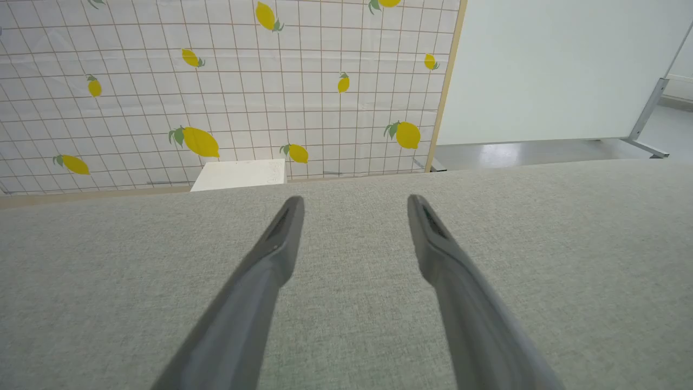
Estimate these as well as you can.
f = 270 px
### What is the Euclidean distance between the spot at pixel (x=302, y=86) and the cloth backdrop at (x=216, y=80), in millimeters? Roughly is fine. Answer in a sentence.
The segment joining the spot at pixel (x=302, y=86) and the cloth backdrop at (x=216, y=80) has a length of 212 mm.

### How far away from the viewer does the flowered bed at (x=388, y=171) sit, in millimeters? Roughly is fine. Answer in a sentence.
This photo doesn't show any flowered bed.

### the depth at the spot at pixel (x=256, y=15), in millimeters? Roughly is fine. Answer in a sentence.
Looking through the camera, the spot at pixel (x=256, y=15) is about 598 mm away.

